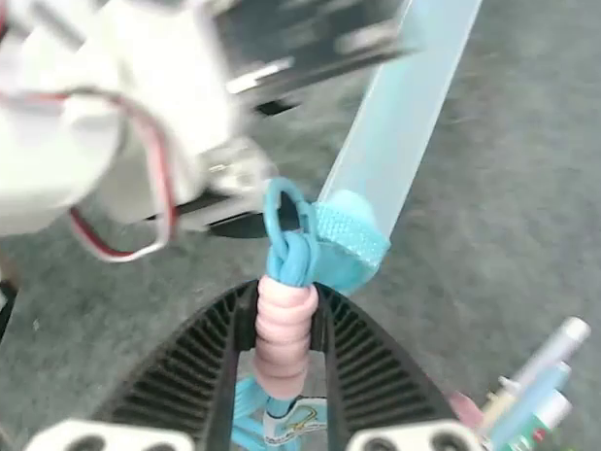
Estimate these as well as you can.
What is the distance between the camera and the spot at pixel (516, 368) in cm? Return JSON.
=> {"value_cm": 28.3}
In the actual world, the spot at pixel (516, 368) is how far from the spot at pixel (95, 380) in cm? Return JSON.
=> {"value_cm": 25.7}
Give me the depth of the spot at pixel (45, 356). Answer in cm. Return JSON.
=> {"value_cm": 24.7}
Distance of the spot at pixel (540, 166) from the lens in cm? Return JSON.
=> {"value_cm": 30.3}
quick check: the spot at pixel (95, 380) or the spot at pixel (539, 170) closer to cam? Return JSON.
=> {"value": "spot at pixel (95, 380)"}
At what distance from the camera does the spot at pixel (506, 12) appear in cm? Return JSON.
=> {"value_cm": 31.6}
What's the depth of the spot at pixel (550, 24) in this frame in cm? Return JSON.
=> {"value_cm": 31.9}
